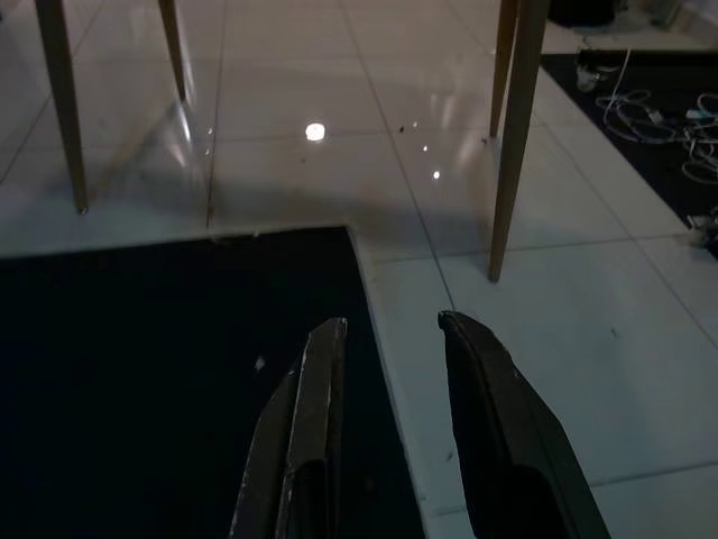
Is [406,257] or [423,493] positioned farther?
[406,257]

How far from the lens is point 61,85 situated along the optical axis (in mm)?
910

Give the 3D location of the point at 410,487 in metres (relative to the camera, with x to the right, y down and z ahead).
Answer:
(0.085, 0.375, 0.762)

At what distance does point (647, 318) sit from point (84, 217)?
4.406 ft

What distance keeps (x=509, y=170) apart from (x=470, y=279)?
10.91 inches

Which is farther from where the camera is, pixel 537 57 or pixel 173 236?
pixel 173 236

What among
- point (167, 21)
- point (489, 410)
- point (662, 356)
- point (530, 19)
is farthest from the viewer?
point (167, 21)

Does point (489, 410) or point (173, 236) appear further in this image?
point (173, 236)

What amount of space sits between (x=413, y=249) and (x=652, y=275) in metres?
0.58

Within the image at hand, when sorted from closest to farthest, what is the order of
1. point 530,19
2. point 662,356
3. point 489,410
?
point 489,410 → point 530,19 → point 662,356

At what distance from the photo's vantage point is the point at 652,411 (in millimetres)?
868

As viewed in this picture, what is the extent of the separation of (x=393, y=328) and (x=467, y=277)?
231 millimetres

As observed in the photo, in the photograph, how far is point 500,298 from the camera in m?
1.02

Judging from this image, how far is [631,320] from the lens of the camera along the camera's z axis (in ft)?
3.29

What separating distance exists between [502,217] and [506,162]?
0.393 ft

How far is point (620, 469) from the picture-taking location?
2.638 ft

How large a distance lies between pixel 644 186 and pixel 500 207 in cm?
66.8

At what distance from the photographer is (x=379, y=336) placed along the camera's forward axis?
0.94 meters

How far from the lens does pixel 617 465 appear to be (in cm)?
80.9

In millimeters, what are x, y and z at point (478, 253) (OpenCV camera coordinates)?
(291, -27, 1113)

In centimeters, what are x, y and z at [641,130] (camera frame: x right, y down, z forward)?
(94.2, -44.6, 151.4)

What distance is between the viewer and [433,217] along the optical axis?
1190mm

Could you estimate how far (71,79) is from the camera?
0.92 metres
